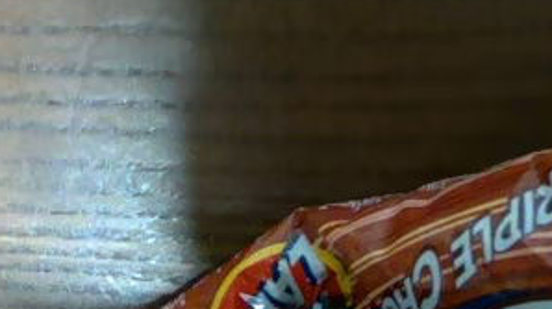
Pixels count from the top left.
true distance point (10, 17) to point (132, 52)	19 mm
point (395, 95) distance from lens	86 mm
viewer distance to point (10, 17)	89 mm
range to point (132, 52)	88 mm
